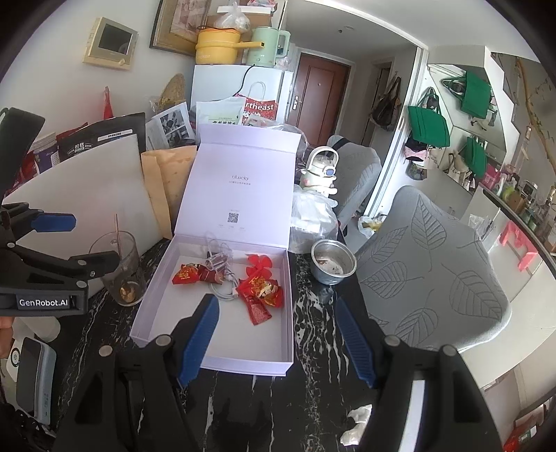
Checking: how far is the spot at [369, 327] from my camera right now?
I'd estimate 0.085 metres.
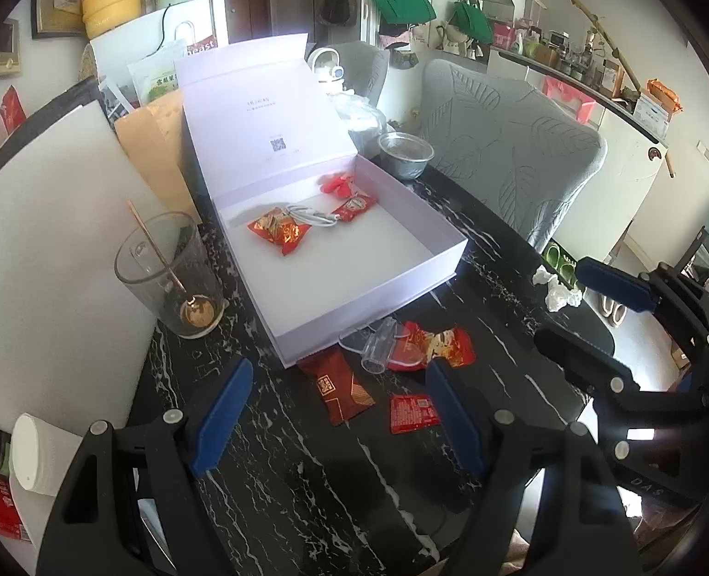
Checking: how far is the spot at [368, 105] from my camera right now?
I'd estimate 0.437 metres.
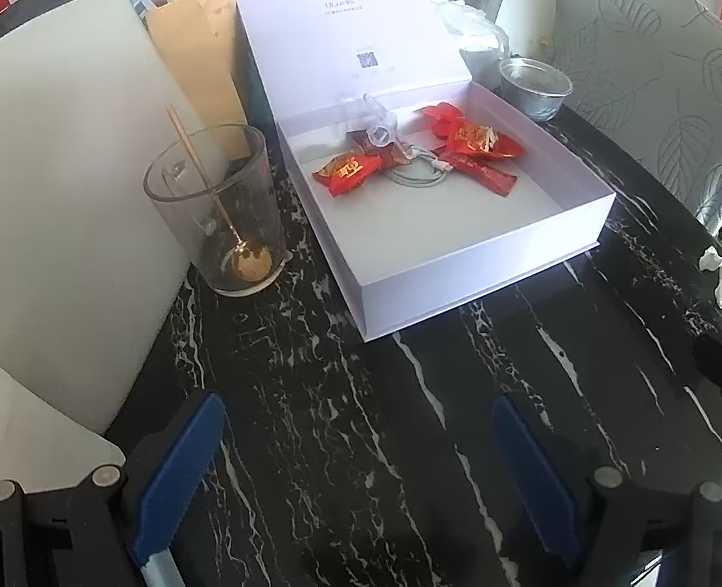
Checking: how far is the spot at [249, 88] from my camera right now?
I'd estimate 0.418 metres.
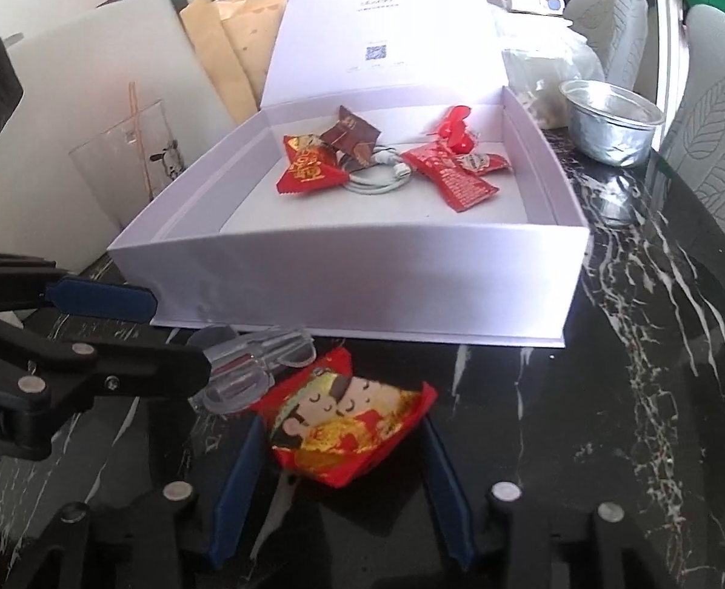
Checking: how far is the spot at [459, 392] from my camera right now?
I'd estimate 0.139 metres.
